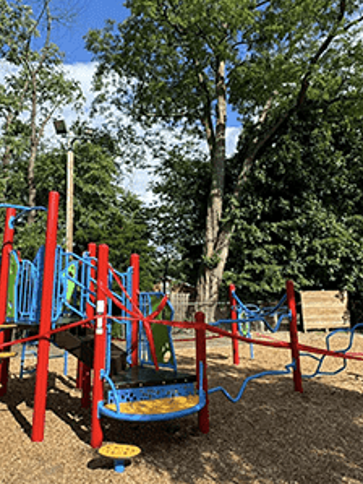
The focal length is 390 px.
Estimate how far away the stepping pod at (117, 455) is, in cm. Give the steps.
Opposite edges: (99, 448), (123, 470)
Actual span ≈ 31.3 cm
Span in pixels = sqrt((123 - 99)^2 + (470 - 448)^2) = 33 px
Depth = focal length * actual span / span in pixels = 390 * 31.3 / 33 = 369.9 cm
